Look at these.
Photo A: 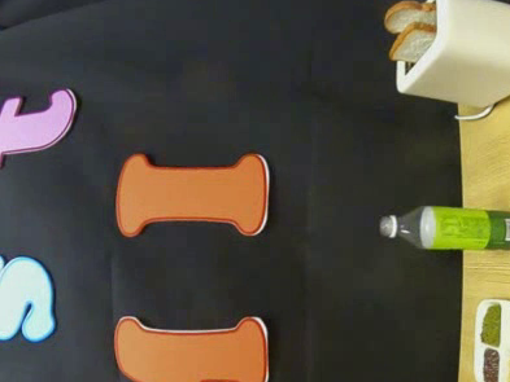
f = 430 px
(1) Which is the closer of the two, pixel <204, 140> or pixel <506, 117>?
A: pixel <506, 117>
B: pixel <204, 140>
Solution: A
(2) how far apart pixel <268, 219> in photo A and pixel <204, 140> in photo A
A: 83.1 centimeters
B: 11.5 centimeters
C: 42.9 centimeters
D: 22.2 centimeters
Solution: D
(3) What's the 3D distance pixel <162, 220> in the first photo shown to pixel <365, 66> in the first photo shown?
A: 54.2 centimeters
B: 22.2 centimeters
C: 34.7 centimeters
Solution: A
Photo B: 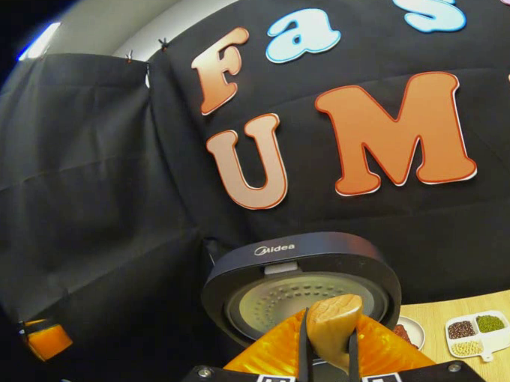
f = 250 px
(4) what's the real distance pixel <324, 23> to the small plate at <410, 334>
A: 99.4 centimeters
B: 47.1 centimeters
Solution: A
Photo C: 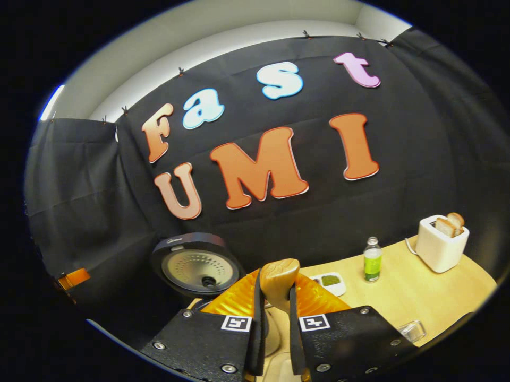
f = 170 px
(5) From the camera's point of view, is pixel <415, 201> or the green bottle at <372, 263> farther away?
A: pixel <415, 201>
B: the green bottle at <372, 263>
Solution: A
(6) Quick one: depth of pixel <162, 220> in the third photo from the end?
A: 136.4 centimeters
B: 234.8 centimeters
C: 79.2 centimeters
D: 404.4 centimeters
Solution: C
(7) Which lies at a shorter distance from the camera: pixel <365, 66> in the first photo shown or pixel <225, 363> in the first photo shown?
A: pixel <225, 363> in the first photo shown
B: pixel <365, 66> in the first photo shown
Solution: A
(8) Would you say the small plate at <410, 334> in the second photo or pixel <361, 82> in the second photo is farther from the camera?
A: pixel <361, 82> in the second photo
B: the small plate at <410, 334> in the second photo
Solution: A
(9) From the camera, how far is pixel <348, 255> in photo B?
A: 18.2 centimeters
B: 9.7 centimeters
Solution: A
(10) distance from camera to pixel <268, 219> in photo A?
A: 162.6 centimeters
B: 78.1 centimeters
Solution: B
